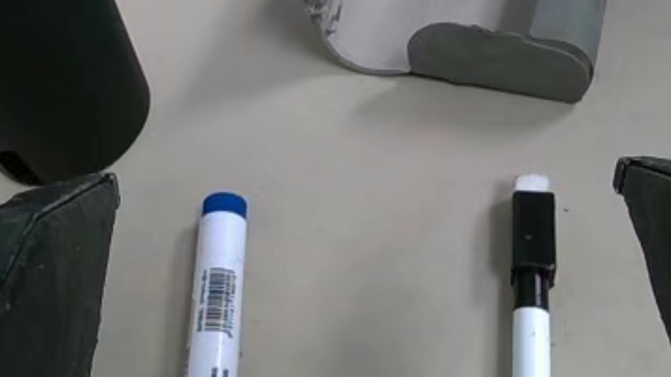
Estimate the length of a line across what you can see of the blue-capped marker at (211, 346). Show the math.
Physical size ≈ 1.2 cm
Edges: (188, 345), (237, 348)
Size in pixels = √((237 - 188)² + (348 - 345)²) = 49 px
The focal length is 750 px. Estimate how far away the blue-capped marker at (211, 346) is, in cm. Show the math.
Distance from the camera = focal length × physical size / size in pixels = 750 × 1.2 / 49 = 18.4 cm
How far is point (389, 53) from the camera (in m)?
0.245
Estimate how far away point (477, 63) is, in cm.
22.3
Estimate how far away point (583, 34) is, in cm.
21.1
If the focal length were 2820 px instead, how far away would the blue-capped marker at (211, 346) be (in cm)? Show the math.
Distance from the camera = focal length × physical size / size in pixels = 2820 × 1.2 / 49 = 69.1 cm
